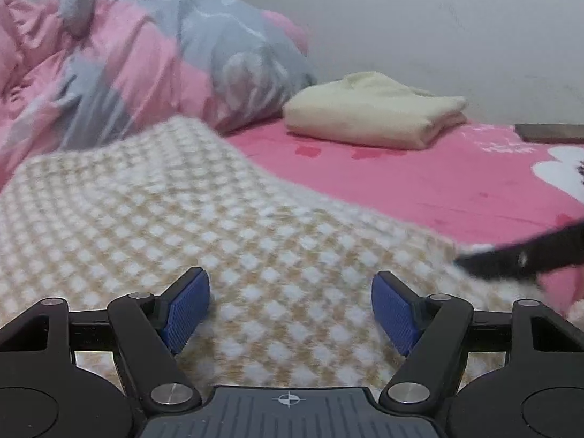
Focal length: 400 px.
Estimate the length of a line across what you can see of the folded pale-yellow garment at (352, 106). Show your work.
Physical span: about 29.6 cm
Opposite edges: (291, 97), (463, 123)
Span in the image = sqrt((463 - 291)^2 + (123 - 97)^2) = 174 px
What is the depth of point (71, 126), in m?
0.473
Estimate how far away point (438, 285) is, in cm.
16.2
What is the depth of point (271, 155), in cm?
58.4
